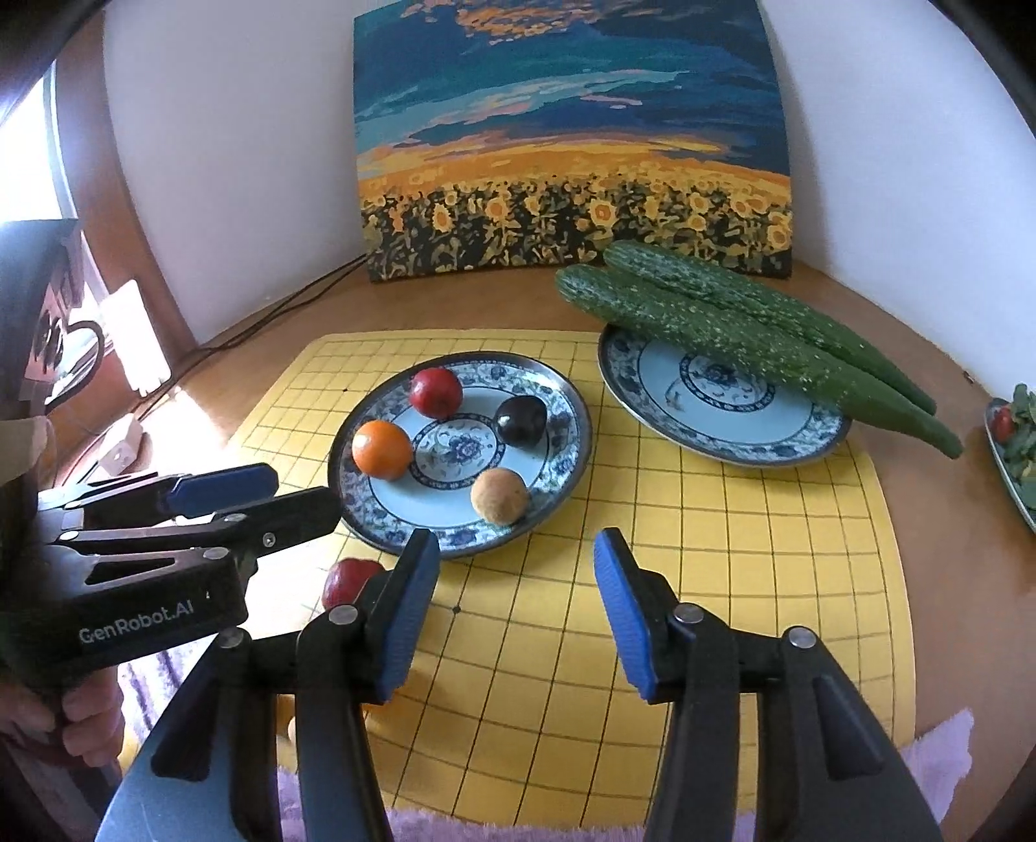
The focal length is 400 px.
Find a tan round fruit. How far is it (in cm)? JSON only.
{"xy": [498, 492], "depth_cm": 17.0}
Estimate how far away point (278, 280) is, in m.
0.456
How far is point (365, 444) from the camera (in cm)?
19.6
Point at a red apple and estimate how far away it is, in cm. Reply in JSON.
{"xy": [437, 393], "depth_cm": 22.2}
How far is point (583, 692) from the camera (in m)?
0.130
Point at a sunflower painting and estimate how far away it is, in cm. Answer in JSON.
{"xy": [519, 133], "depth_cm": 32.8}
